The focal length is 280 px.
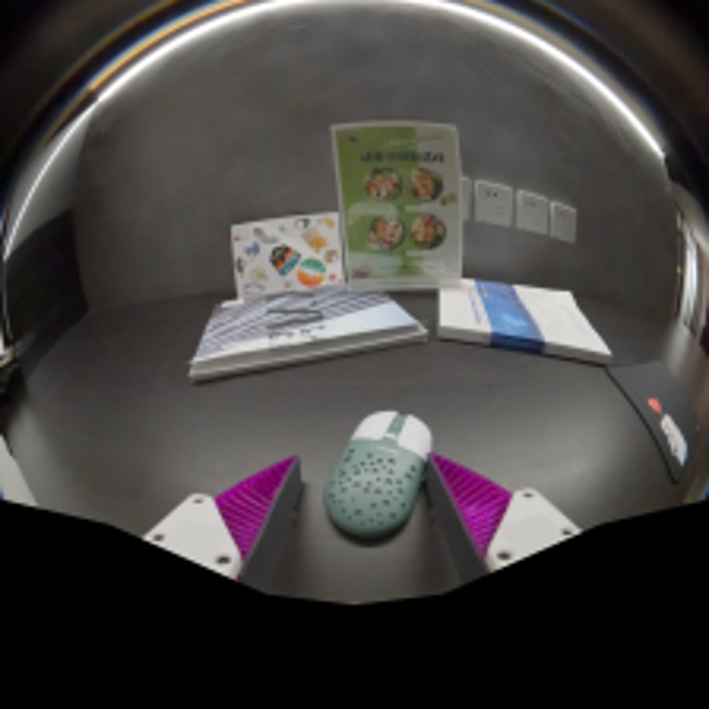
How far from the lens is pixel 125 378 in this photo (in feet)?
0.958

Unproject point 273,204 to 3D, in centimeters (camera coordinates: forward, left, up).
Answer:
(47.6, 16.1, 29.7)

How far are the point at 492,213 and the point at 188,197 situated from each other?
65.3cm

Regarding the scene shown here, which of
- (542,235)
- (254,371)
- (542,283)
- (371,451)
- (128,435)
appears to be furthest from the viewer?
(542,283)

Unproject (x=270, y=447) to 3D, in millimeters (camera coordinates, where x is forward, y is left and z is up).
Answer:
(216, 71, -79)

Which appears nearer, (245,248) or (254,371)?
(254,371)

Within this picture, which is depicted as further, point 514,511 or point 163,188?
point 163,188

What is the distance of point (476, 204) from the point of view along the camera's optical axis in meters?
0.457

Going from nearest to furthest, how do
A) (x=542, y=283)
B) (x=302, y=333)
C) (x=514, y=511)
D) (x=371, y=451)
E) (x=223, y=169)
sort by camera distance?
(x=514, y=511) < (x=371, y=451) < (x=302, y=333) < (x=223, y=169) < (x=542, y=283)

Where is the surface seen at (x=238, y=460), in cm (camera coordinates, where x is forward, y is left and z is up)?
(20.1, 9.5, -8.8)

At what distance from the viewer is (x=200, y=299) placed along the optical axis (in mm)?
537

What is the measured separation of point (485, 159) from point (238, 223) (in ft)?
1.729

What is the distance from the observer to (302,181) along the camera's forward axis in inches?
17.87

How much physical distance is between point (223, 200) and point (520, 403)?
62.1 cm

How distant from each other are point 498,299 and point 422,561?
0.422 meters

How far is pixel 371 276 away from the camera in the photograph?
484 mm

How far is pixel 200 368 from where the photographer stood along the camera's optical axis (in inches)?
11.43

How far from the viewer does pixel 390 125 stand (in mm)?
332

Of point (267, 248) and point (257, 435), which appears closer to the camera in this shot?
point (257, 435)

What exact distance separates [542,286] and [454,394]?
48.7cm

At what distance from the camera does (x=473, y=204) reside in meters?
0.458

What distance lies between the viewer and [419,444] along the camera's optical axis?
6.69 inches

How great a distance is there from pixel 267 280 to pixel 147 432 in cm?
36.3
